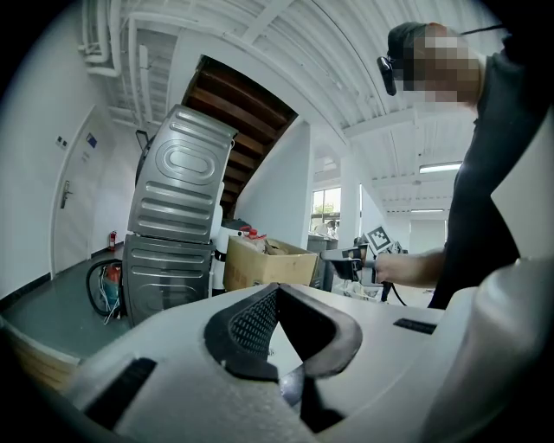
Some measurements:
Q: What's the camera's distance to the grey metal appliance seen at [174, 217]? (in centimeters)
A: 62
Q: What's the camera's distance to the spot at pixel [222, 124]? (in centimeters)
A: 77
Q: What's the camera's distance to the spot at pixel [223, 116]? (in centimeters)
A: 125
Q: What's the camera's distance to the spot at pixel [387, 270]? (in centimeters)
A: 27
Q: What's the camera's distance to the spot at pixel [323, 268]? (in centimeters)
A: 170
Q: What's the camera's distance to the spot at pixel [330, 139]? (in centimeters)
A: 160
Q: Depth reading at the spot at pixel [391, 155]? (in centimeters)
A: 183
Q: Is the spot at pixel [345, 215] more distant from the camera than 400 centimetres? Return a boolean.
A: False
